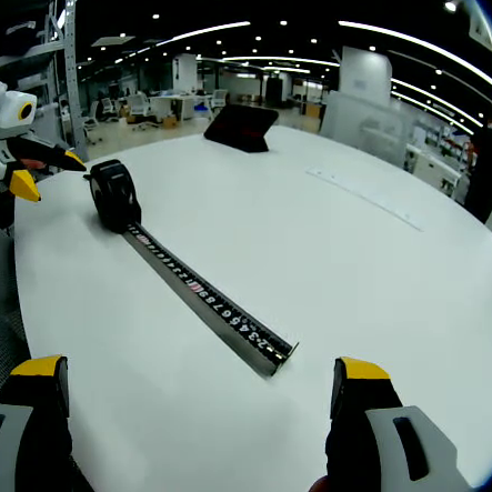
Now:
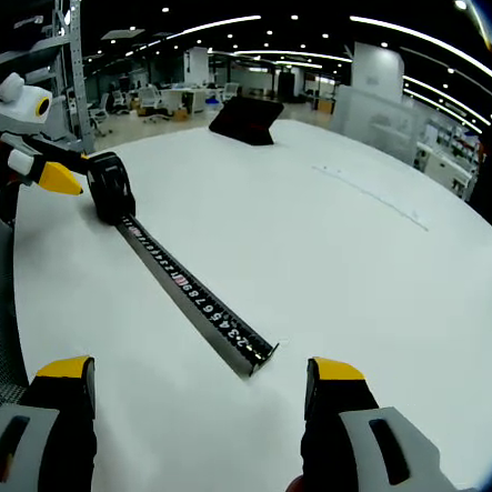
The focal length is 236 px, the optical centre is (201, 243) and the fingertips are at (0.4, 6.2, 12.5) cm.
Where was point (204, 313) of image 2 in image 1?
[224, 318]
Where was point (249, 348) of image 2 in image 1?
[269, 349]
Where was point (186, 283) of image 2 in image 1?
[201, 290]
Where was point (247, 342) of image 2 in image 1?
[267, 344]
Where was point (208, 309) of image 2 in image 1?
[226, 314]
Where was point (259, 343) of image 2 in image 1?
[279, 344]
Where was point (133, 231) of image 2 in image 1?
[141, 239]
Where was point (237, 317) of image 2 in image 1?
[255, 320]
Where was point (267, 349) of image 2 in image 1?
[286, 349]
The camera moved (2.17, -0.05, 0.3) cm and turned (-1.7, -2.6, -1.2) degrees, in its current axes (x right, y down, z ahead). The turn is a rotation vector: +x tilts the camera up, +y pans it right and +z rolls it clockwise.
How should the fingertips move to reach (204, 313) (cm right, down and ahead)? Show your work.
Match in image 1: (224, 318)
Lens distortion: small
Corrected for the turn = (224, 318) rotated by (1.7, 2.6, 1.2) degrees = (233, 311)
Parallax in x = 233 - 204 = 29 px
Pixels from centre = 233 - 201 = 32 px
Depth = (focal length · move right - pixels from centre · move ahead) / parallax = (236 · 2.17 - 32 · 0.3) / 29 = (512.12 - 9.6) / 29 = 502.52 / 29 = 17.3 cm
Right of the camera ≈ 0.3 cm
Down from the camera ≈ 5.4 cm
Offset = (right, down, depth) - fingertips = (0.3, 5.4, 17.3) - (0.4, 6.2, 12.5) = (-0.1, -0.8, 4.8) cm
Would closing now pinch that exact spot? no
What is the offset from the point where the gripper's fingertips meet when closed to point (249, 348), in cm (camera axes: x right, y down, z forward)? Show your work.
Match in image 1: (269, 349)
Lens distortion: too large to triangulate
Estimated depth ≈ 15.3 cm
Right of the camera ≈ 3.4 cm
Down from the camera ≈ 7.5 cm
Offset = (right, down, depth) - fingertips = (3.4, 7.5, 15.3) - (0.4, 6.2, 12.5) = (3.0, 1.3, 2.8) cm
Would closing now pinch that exact spot? no
